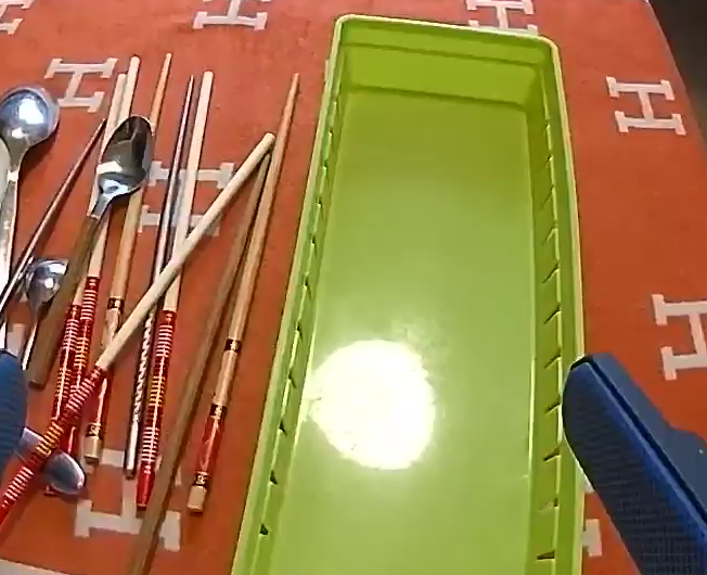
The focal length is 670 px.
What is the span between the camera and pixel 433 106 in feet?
1.178

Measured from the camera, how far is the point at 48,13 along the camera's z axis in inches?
15.41

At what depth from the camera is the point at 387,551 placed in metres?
0.254

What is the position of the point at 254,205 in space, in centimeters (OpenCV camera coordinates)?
(-4.9, -4.0, 32.4)

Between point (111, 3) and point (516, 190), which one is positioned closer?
point (516, 190)

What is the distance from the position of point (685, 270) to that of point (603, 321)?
0.197ft

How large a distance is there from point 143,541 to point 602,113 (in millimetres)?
331

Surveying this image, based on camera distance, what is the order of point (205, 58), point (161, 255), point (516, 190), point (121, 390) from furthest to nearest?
point (205, 58) → point (516, 190) → point (161, 255) → point (121, 390)

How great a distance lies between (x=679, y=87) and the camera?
1.250 ft

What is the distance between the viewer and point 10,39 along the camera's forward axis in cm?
38.0

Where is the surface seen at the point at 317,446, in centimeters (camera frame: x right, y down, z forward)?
(-1.4, 6.7, 27.4)

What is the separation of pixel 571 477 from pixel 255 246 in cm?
17.6

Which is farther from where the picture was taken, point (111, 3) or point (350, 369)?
point (111, 3)

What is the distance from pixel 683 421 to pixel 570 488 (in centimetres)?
9.0

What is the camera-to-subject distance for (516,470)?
0.271m

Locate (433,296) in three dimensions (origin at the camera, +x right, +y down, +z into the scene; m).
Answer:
(0.037, 0.005, 0.307)

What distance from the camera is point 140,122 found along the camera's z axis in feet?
1.067

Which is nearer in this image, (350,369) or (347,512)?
(347,512)

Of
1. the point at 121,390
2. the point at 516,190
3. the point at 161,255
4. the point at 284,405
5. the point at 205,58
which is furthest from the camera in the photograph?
the point at 205,58

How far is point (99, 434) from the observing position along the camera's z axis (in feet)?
0.880

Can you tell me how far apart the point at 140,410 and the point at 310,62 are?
8.73 inches

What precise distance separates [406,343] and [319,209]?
0.234ft

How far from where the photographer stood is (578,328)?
0.825ft
